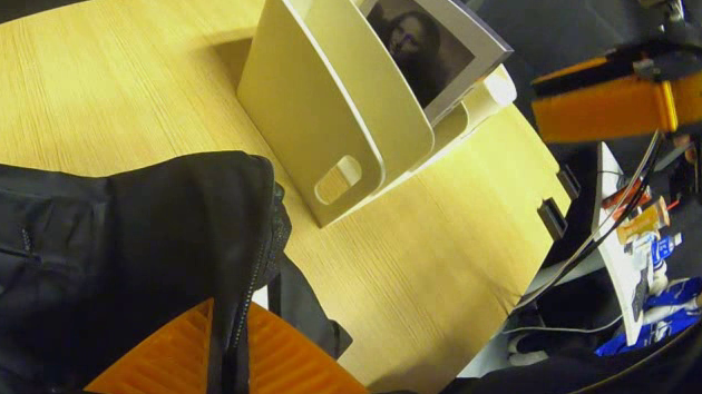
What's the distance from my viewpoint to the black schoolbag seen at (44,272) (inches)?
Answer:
8.5
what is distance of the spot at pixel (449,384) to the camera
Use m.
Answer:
0.421
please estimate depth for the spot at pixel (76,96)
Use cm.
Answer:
31.3
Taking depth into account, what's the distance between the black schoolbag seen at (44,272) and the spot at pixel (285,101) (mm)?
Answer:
309
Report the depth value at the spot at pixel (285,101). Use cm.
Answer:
36.0
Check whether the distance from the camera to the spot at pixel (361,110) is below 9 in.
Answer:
no
